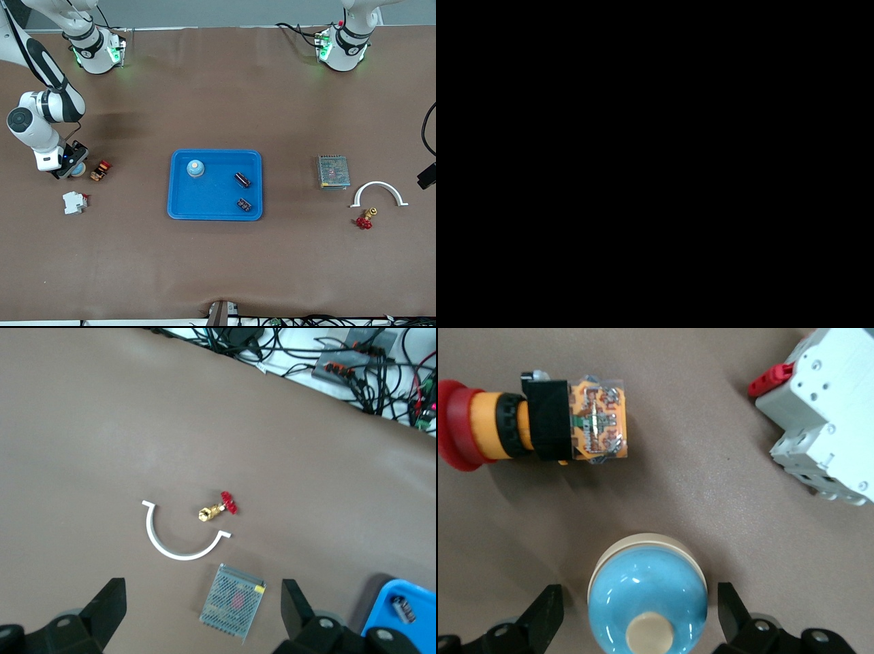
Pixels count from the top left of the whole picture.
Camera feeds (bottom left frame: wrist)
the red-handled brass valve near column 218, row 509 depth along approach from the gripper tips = 38 cm
